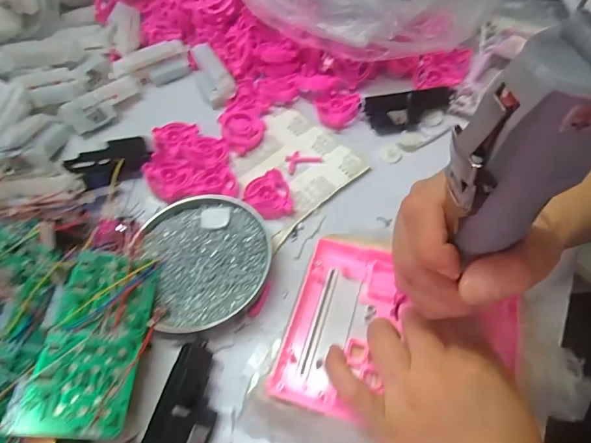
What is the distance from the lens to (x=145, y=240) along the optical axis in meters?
0.384

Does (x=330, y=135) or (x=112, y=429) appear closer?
(x=112, y=429)

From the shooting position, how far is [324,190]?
16.34 inches

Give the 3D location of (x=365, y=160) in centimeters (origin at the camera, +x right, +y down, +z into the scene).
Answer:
(7.7, -6.7, 43.4)

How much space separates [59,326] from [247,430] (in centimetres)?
16.6

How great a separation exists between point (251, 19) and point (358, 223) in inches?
11.98

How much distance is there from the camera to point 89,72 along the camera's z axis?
514 mm

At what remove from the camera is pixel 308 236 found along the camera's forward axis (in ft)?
1.291

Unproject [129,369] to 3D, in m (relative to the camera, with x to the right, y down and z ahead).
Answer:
(-0.128, 0.115, 0.306)

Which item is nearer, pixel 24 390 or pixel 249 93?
pixel 24 390

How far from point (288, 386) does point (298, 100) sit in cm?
34.0

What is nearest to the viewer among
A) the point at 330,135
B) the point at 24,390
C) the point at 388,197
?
the point at 24,390

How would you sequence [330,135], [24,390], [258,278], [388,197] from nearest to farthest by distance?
[24,390], [258,278], [388,197], [330,135]

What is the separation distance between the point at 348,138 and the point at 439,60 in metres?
0.150

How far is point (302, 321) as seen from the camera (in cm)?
31.7

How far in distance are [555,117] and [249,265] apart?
0.944 feet

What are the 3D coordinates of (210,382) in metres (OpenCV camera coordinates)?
(-0.071, 0.134, 0.329)

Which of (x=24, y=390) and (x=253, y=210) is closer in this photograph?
(x=24, y=390)

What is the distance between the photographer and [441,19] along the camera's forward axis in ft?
1.568

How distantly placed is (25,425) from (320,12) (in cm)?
47.9

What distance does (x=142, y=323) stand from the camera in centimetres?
33.0

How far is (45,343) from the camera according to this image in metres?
0.298

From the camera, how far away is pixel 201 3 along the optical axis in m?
0.546
